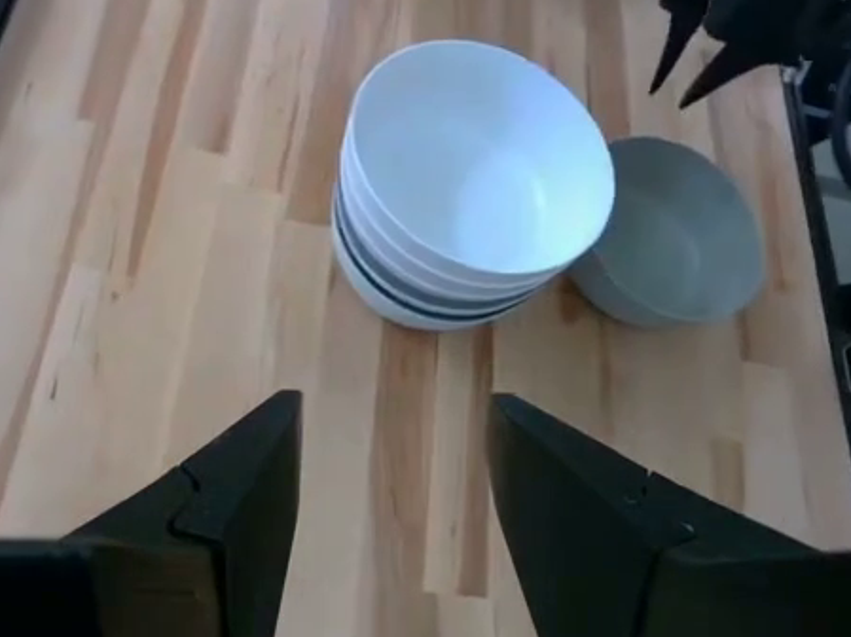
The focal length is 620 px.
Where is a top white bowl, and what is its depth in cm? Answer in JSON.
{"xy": [472, 137], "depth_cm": 38.4}
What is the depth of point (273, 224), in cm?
46.6
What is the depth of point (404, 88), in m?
0.352
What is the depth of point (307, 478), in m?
0.410
